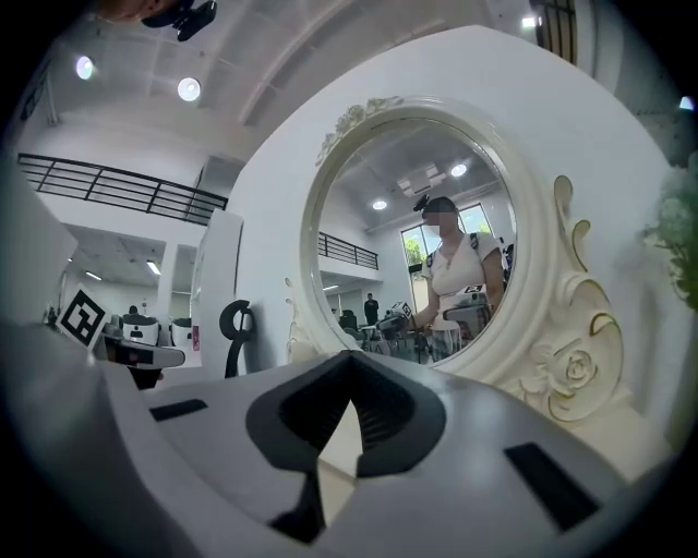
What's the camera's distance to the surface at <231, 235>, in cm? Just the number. 114.7
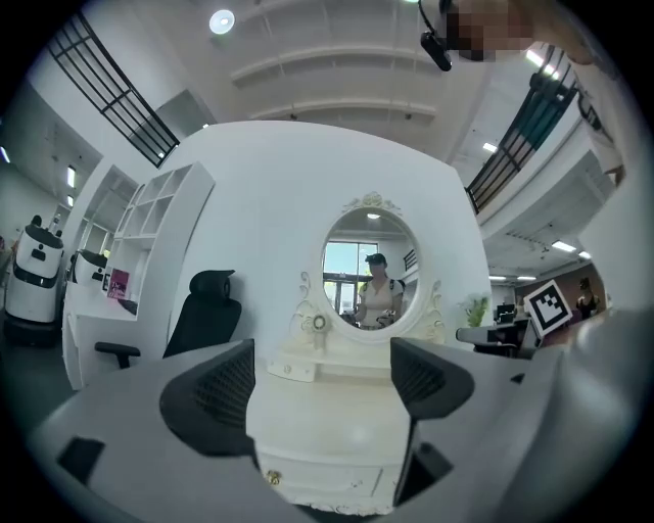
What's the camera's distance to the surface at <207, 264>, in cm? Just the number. 82.3
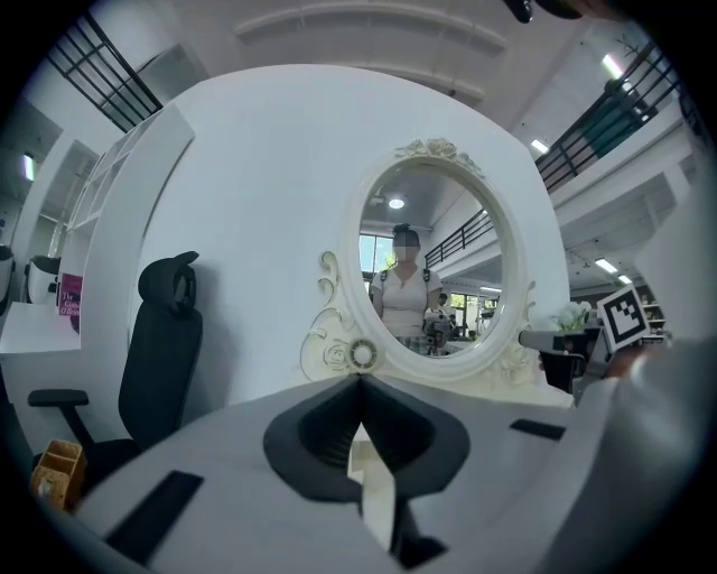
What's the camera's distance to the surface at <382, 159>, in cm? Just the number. 41.9
